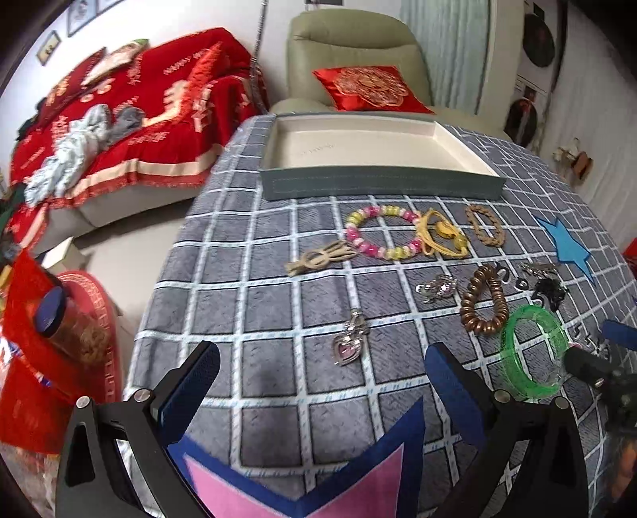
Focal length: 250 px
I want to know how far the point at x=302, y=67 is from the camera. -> approx. 88.1 cm
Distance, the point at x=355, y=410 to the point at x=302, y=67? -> approx. 131.8 cm
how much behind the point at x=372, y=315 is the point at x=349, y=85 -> approx. 62.6 cm
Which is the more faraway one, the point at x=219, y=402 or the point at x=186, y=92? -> the point at x=186, y=92
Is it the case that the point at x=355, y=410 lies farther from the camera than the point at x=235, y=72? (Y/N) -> N
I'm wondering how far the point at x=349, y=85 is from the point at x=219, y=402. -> approx. 107.9 cm
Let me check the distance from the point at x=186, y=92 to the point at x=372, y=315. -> approx. 116.3 cm
